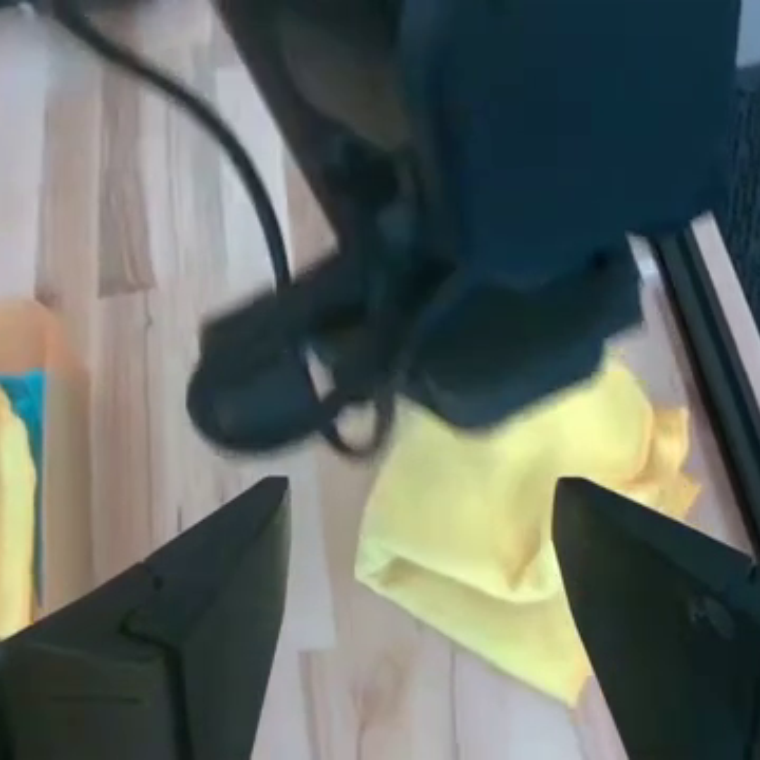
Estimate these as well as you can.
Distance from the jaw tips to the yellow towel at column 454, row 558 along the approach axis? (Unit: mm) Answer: 201mm
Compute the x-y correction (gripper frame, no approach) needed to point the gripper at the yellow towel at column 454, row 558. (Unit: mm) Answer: 39mm right; 151mm down
